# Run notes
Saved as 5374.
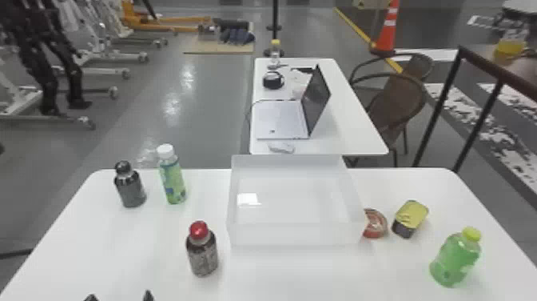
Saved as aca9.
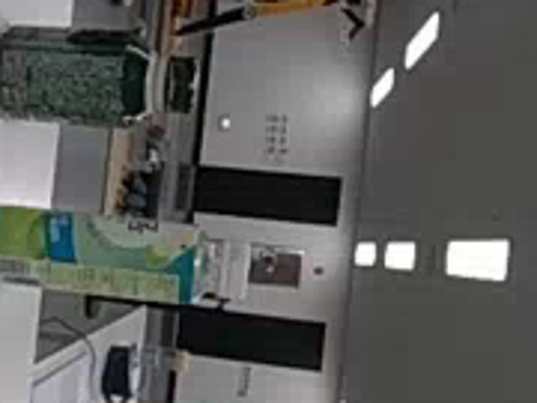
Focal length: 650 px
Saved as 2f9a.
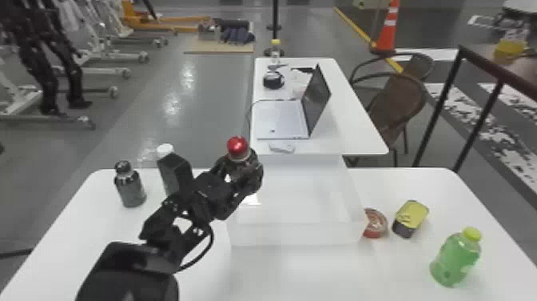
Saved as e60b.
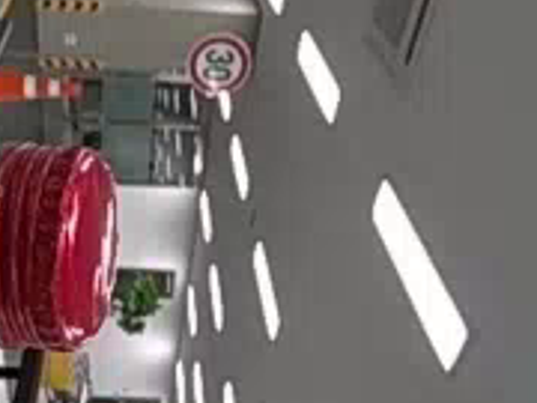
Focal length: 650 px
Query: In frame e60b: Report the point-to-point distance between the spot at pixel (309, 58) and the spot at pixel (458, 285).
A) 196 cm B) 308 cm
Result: B) 308 cm
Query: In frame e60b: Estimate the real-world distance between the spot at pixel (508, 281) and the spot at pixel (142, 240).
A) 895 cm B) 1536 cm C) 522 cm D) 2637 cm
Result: A) 895 cm
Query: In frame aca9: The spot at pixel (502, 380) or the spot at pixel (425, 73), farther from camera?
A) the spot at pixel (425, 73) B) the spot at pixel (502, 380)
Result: A) the spot at pixel (425, 73)
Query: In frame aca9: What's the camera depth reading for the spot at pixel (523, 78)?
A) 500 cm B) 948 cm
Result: A) 500 cm
